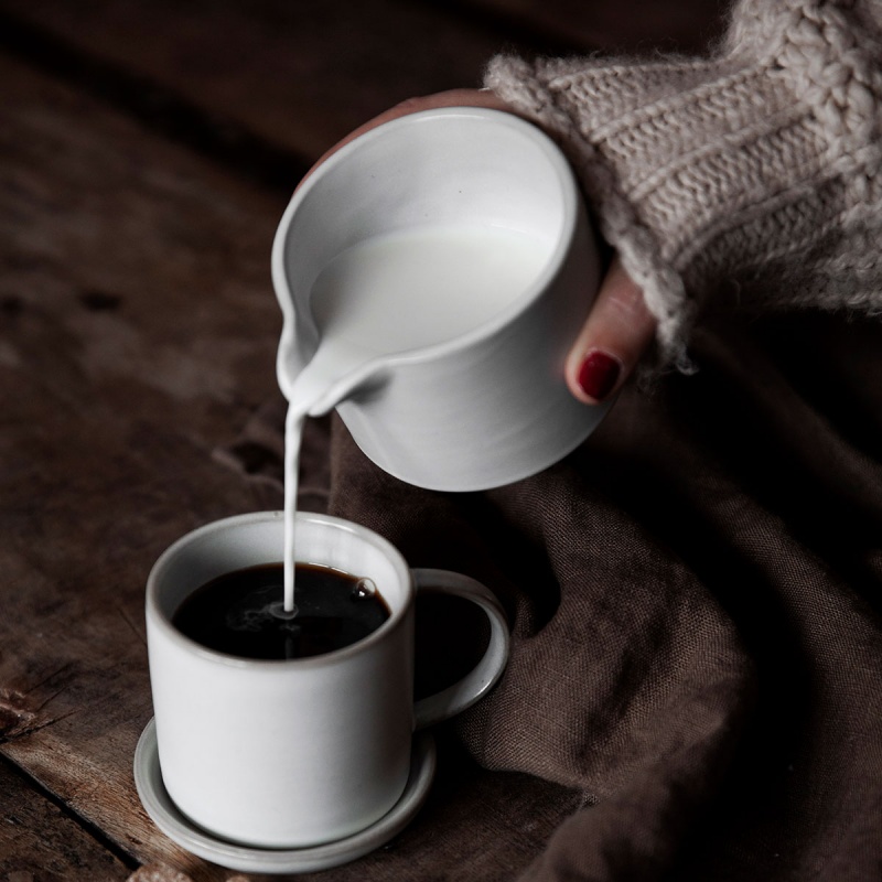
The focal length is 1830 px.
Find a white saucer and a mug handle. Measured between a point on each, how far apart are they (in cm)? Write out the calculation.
White saucer: at (278, 857), depth ~ 53.9 cm
Mug handle: at (486, 663), depth ~ 58.5 cm
Difference across the image ~ 8.1 cm
Depth difference = 58.5 - 53.9 = 4.6 cm
Straight-line distance = sqrt(difference across the image**2 + depth difference**2) = sqrt(8.1**2 + 4.6**2) = 9.3 cm
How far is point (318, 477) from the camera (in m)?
0.742
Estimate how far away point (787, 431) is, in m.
0.678
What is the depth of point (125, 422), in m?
0.768
